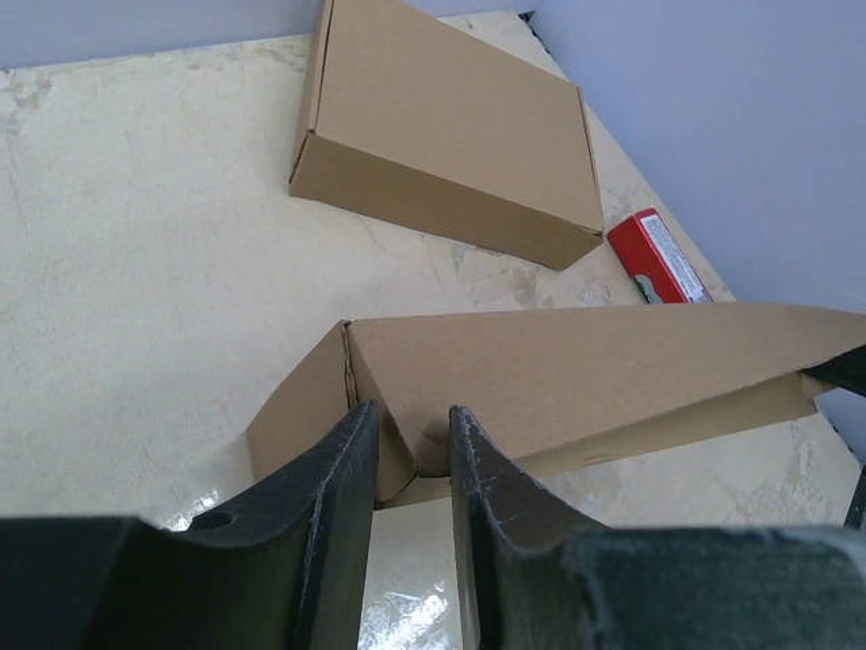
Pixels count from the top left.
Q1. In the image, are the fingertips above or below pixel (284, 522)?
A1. above

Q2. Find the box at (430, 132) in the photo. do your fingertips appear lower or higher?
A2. lower

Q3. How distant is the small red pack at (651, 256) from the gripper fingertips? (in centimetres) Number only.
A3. 44.4

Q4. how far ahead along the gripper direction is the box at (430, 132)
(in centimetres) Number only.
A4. 30.4

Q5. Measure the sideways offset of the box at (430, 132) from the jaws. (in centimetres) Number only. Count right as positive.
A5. 0.2

